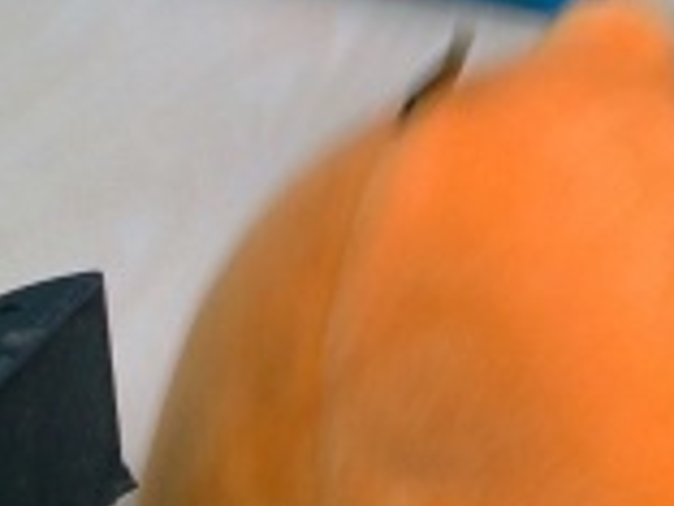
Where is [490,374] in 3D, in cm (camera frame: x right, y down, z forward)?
(1.6, 1.2, 9.6)

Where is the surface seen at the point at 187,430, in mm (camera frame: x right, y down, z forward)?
(-15, 18, 98)

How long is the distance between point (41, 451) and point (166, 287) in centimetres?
13.8

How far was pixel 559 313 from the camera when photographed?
0.097m

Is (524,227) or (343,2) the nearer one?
(524,227)

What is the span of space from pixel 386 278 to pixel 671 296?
0.093ft

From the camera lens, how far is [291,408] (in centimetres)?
10.0

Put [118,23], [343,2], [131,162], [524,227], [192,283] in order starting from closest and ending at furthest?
[524,227], [192,283], [131,162], [118,23], [343,2]

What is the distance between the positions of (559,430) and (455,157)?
3.1cm

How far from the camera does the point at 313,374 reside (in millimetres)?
100

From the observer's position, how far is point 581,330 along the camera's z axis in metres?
0.097

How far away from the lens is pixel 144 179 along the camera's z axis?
248 mm

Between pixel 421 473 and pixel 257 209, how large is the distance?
6.24 inches

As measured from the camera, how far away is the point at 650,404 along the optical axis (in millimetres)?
93

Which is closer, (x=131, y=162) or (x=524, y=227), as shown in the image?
(x=524, y=227)

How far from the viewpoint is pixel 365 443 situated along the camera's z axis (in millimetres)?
95

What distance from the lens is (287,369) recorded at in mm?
103

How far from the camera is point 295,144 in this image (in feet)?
0.869

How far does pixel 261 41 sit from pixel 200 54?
21mm

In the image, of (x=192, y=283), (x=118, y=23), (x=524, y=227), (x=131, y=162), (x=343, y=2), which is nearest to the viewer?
(x=524, y=227)

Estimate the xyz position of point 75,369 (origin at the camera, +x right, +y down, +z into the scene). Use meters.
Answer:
(-0.024, 0.011, 0.091)

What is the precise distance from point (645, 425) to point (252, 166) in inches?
7.00

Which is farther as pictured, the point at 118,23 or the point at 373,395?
the point at 118,23
